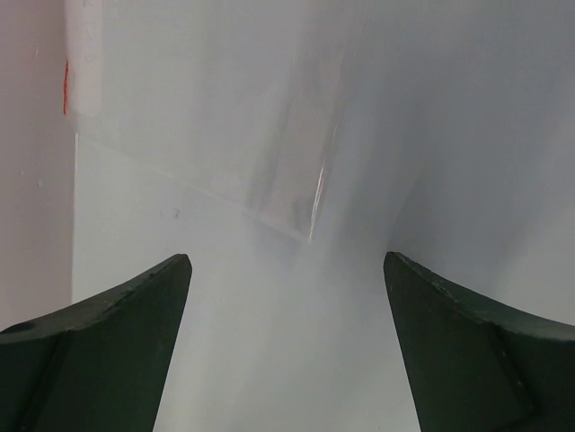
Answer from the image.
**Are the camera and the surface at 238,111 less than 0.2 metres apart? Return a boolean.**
True

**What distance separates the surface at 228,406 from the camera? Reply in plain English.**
Roughly 0.24 metres.

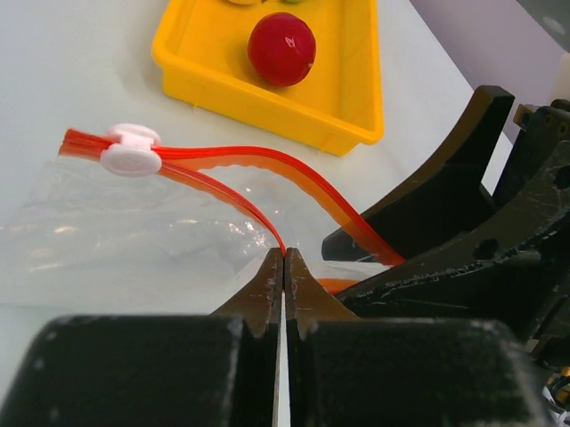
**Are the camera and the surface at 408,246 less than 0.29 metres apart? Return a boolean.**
True

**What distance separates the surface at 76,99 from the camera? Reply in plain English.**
Roughly 0.32 metres.

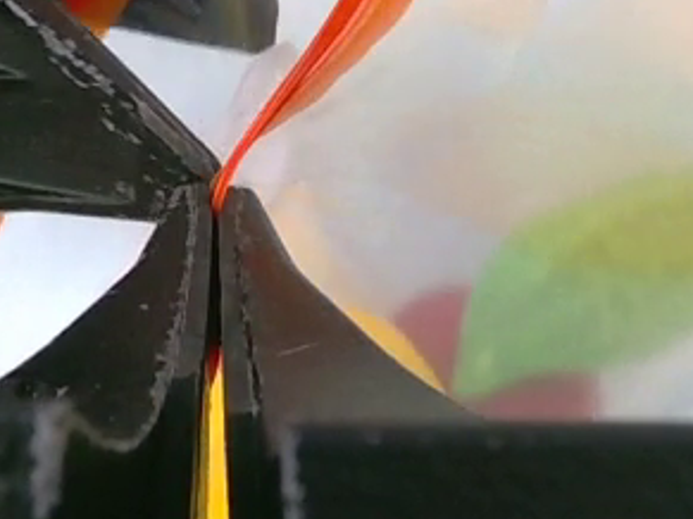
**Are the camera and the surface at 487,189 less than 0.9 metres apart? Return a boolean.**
True

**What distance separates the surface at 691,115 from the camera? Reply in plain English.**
Roughly 0.42 metres.

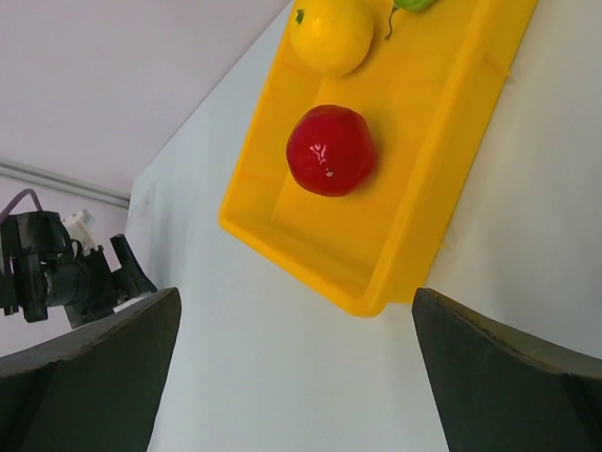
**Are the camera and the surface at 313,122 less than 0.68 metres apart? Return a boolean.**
True

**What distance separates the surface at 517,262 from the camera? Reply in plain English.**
Roughly 0.26 metres.

